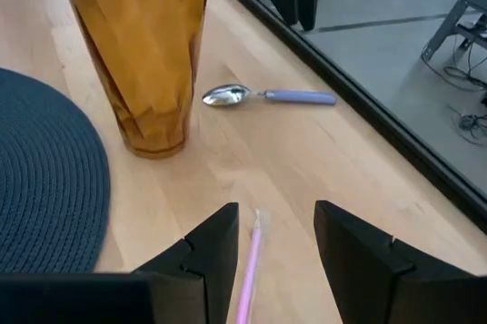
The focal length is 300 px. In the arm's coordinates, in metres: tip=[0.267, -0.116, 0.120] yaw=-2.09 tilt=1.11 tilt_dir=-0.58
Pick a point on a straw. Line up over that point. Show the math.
Straw: pixel (251, 260)
Where the gripper would land: (239, 311)
Gap right in the image ≈ 0.008 m
Gap up in the image ≈ 0.036 m
Image right, in the arm's axes = (cos(yaw), sin(yaw)) = (cos(-2.09), sin(-2.09)) = (-0.496, -0.868)
Image up, in the arm's axes = (-sin(yaw), cos(yaw)) = (0.868, -0.496)
Move = gap right × image right + gap up × image up = 0.008 × (-0.496, -0.868) + 0.036 × (0.868, -0.496) = (0.027, -0.025) m
Goal = tip + move = (0.267, -0.116) + (0.027, -0.025) = (0.294, -0.141) m
Length of the move = √(0.027² + (-0.025)²) = 0.037 m
Lined up before the move (within 0.02 m)? 0.037 ≥ 0.02, so no
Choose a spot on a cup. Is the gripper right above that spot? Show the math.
Cup: pixel (142, 60)
Where the gripper would land: (239, 311)
Gap right in the image ≈ -0.078 m
Gap up in the image ≈ 0.116 m
Image right, in the arm's axes = (cos(yaw), sin(yaw)) = (cos(-2.09), sin(-2.09)) = (-0.496, -0.868)
Image up, in the arm's axes = (-sin(yaw), cos(yaw)) = (0.868, -0.496)
Move = gap right × image right + gap up × image up = -0.078 × (-0.496, -0.868) + 0.116 × (0.868, -0.496) = (0.139, 0.010) m
Goal = tip + move = (0.267, -0.116) + (0.139, 0.010) = (0.406, -0.106) m
Length of the move = √(0.139² + 0.010²) = 0.139 m
Lined up (within 0.02 m)? 0.139 ≥ 0.02, so no
